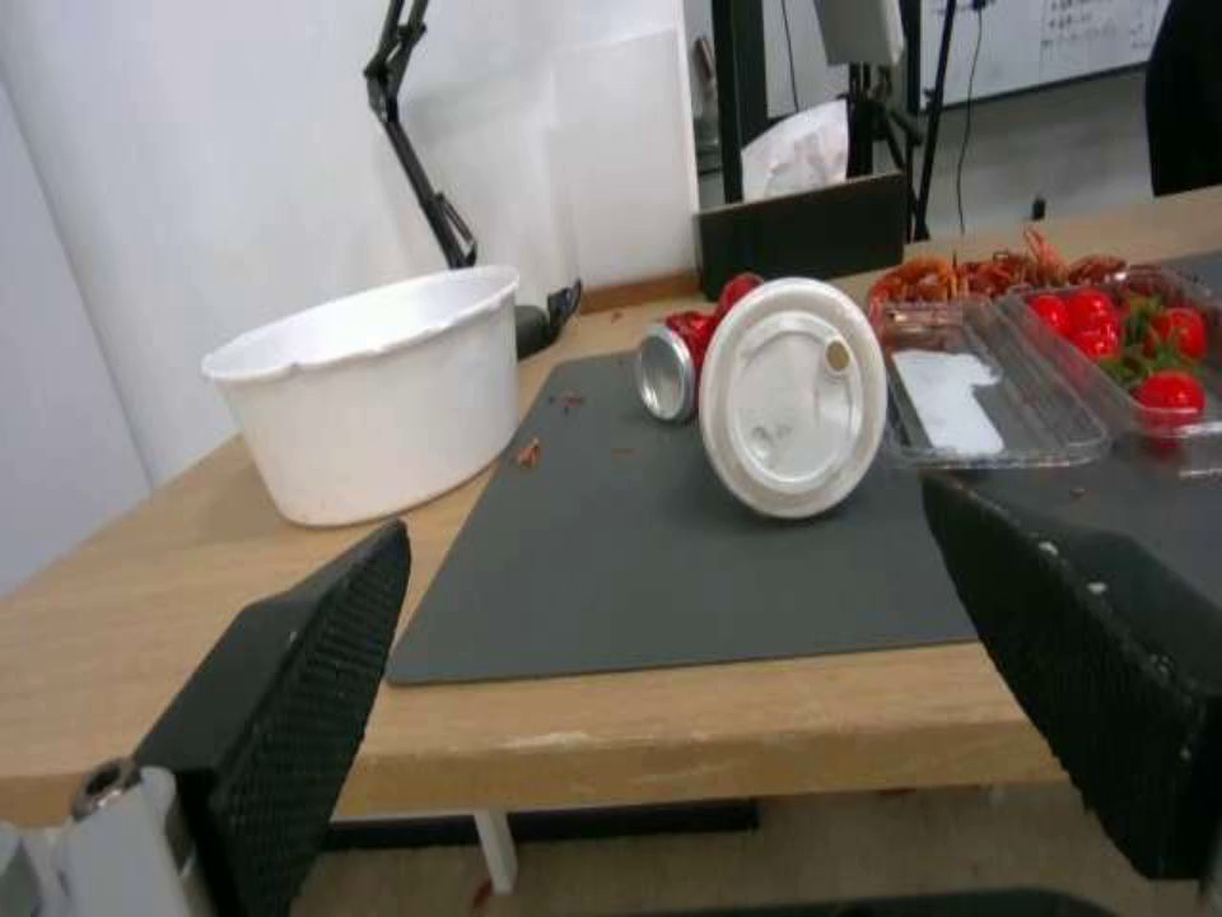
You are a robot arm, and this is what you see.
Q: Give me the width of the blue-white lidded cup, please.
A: 9.0 centimetres
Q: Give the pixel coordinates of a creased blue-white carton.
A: Creased blue-white carton not found
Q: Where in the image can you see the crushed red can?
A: (682, 363)
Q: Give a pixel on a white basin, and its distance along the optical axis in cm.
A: (377, 390), 38.1 centimetres
